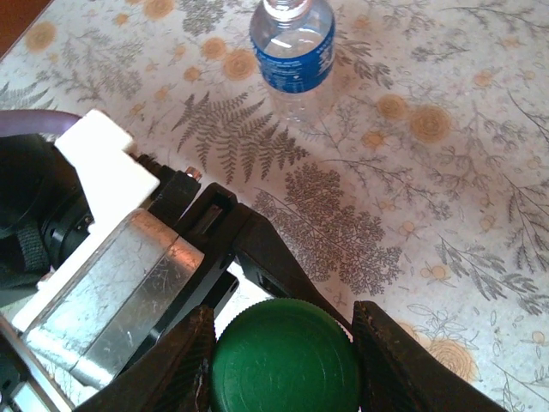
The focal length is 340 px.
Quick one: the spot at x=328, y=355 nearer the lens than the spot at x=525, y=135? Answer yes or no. yes
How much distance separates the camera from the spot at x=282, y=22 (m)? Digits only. 0.223
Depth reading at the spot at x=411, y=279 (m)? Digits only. 0.298
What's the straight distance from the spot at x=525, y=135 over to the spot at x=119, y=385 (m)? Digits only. 0.371
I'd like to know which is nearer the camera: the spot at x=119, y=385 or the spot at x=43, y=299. spot at x=119, y=385
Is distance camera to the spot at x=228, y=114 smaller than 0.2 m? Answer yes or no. no
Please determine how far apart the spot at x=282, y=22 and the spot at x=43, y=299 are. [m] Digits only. 0.213
